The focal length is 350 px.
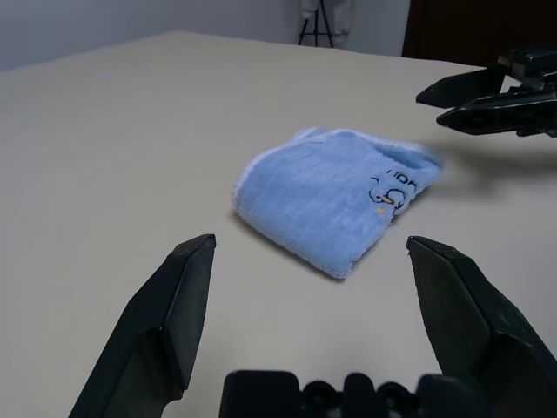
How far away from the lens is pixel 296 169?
281 mm

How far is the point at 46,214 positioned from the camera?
31.8cm

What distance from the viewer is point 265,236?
0.913ft

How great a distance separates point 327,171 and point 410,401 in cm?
23.7

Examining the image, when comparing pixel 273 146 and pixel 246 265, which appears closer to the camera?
pixel 246 265

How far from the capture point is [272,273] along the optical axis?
25.2 centimetres

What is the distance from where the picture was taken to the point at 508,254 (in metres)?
0.265

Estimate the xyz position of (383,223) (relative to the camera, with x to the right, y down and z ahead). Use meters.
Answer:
(0.081, 0.009, 0.266)

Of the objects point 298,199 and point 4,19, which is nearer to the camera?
point 298,199

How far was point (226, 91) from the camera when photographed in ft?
1.897

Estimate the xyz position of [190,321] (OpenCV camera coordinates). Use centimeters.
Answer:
(-2.3, 2.9, 8.9)

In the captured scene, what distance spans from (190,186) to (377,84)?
1.321 ft

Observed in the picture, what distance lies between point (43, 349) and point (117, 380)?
194 millimetres

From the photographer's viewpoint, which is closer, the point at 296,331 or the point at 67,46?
the point at 296,331

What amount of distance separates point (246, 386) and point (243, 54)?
823mm

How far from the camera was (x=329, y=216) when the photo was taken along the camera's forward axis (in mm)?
259

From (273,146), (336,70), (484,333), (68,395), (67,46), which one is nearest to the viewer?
(484,333)

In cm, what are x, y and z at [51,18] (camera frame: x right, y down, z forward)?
(-59.1, -50.4, 88.4)

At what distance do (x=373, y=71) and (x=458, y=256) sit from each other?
0.628m

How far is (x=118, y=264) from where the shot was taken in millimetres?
263

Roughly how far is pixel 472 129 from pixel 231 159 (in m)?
0.238

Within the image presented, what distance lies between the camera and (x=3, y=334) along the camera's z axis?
217mm

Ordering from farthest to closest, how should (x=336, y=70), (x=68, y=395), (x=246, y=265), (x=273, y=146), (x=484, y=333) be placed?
(x=336, y=70), (x=273, y=146), (x=246, y=265), (x=68, y=395), (x=484, y=333)
